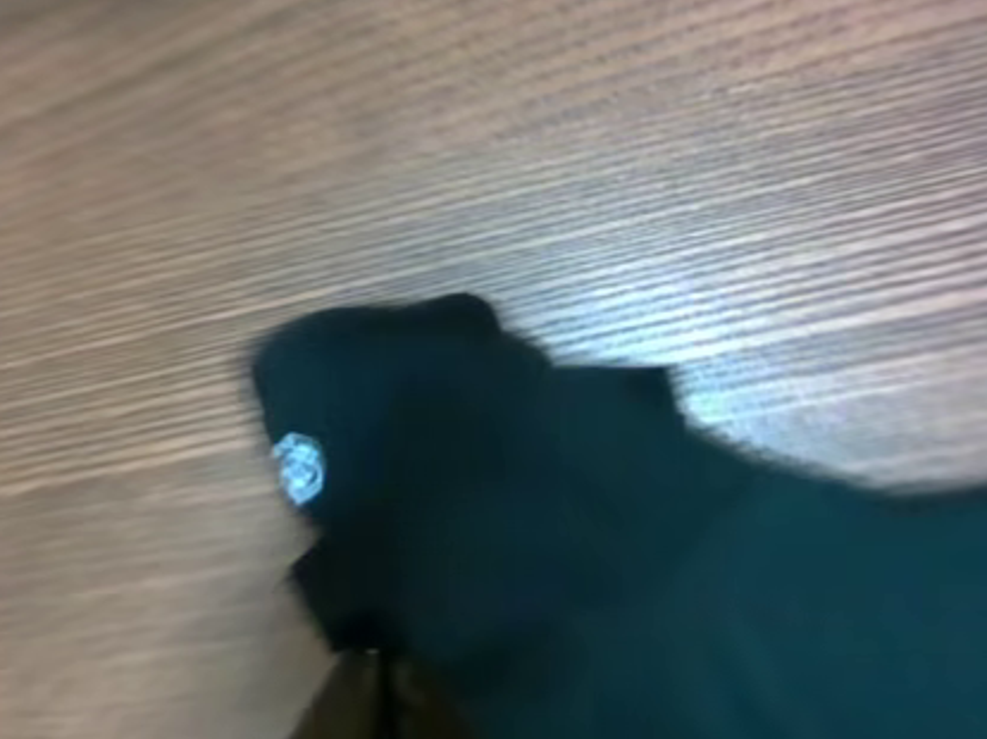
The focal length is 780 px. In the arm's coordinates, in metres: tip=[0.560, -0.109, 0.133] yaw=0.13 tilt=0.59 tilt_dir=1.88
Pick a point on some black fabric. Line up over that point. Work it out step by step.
Black fabric: at (756, 654)
Spot straight below the gripper: (441, 586)
Gap right in the image ≈ 0.088 m
Gap up in the image ≈ -0.018 m
Image right, in the arm's axes = (cos(yaw), sin(yaw)) = (cos(0.13), sin(0.13)) = (0.992, 0.130)
Image up, in the arm's axes = (-sin(yaw), cos(yaw)) = (-0.130, 0.992)
Move = gap right × image right + gap up × image up = 0.088 × (0.992, 0.130) + (-0.018) × (-0.130, 0.992) = (0.090, -0.006) m
Target = tip + move = (0.560, -0.109) + (0.090, -0.006) = (0.650, -0.115) m
Length of the move = √(0.090² + (-0.006)²) = 0.090 m
Lined up before the move (within 0.02 m)? 0.090 ≥ 0.02, so no
